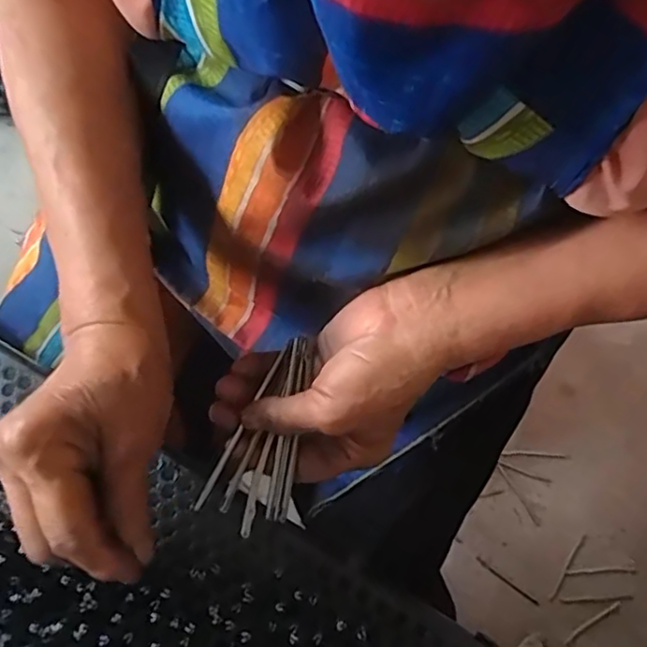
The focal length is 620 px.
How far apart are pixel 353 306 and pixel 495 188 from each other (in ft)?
0.311

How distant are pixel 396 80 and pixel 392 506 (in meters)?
0.321

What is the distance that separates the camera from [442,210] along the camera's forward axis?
0.309 meters

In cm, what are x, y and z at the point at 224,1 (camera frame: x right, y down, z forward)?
(-3.7, -12.1, 23.4)

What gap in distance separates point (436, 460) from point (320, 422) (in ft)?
0.554

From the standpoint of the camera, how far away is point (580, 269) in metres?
0.313

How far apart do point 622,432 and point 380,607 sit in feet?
2.363

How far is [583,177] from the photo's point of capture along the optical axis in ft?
0.849

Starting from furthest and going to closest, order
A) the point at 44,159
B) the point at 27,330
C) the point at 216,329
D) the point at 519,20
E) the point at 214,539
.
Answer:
the point at 27,330 > the point at 216,329 > the point at 214,539 > the point at 44,159 > the point at 519,20

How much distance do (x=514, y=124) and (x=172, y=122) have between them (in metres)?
0.182

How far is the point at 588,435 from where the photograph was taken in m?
0.939

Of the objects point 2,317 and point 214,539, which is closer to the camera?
point 214,539

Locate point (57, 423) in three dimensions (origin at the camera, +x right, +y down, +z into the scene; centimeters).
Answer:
(-11.1, 4.2, 26.2)

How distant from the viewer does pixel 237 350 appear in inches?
17.91

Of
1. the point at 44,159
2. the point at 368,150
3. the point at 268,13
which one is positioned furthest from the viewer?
the point at 44,159

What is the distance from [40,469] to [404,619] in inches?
8.46

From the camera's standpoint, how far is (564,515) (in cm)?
91.5

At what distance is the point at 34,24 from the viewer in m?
0.309

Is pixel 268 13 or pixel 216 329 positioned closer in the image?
pixel 268 13

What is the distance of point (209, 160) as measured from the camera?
0.330 meters

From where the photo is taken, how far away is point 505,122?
0.794 ft

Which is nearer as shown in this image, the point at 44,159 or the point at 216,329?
the point at 44,159

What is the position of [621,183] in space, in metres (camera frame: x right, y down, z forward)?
(0.119, -0.056, 0.249)
